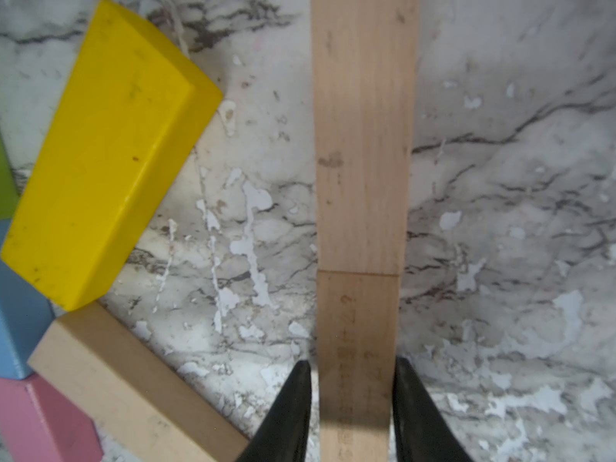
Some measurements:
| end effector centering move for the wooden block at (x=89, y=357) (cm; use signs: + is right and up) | -9.6, 0.5 |
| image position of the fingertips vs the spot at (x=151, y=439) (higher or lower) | higher |
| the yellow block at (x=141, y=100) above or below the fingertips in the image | above |
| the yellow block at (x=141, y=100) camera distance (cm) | 6.7 |
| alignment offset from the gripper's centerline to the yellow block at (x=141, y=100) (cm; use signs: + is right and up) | -5.4, 8.6 |
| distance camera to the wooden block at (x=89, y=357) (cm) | 9.7 |
